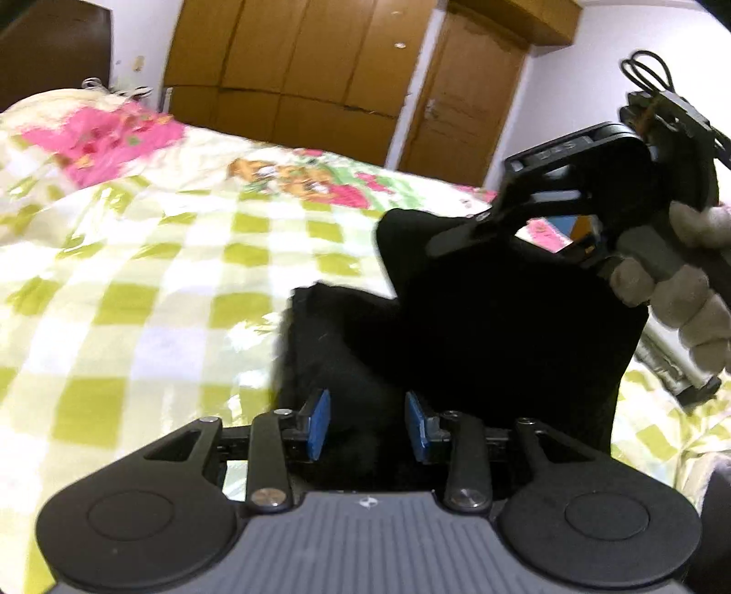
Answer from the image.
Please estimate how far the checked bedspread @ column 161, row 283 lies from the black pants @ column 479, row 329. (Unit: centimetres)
Just about 28.6 cm.

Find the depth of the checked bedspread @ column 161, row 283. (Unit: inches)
11.4 in, roughly.

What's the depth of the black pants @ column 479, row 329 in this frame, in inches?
Close to 8.1 in.

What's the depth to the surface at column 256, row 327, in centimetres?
28.3 cm, roughly.

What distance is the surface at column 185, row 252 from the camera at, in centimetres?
About 34.8 cm.

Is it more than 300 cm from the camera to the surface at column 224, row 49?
no

